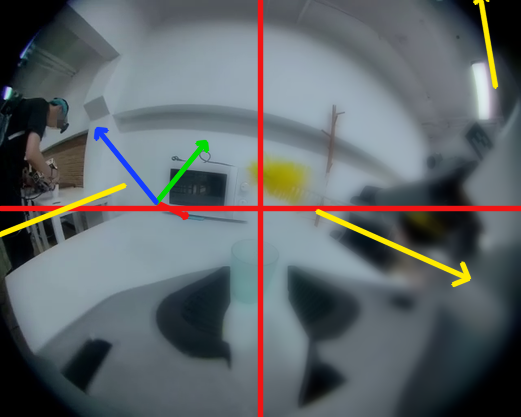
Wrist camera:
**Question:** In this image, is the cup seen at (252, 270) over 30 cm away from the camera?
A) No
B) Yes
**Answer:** A

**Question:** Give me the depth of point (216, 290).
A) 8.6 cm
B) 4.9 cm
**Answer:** A

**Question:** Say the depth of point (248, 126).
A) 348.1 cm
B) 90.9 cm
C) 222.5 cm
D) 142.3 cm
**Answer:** B

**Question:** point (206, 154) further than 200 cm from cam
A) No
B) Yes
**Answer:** A

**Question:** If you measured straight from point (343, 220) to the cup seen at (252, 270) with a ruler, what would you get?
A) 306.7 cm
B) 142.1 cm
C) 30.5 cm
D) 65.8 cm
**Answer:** B

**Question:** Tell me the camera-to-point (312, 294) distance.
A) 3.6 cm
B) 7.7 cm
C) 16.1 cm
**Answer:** B

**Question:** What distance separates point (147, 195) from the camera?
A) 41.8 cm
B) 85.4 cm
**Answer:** B

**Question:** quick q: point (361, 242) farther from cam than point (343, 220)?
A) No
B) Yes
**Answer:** A

